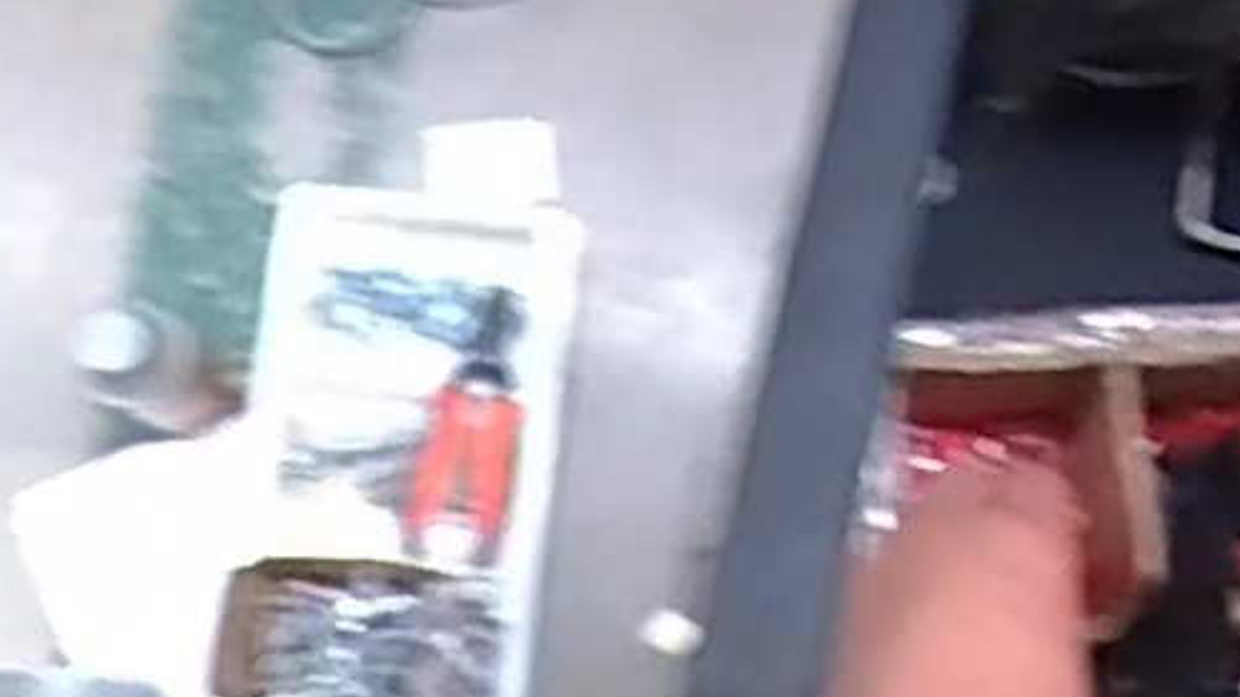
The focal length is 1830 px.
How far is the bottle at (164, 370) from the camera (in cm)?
101.7
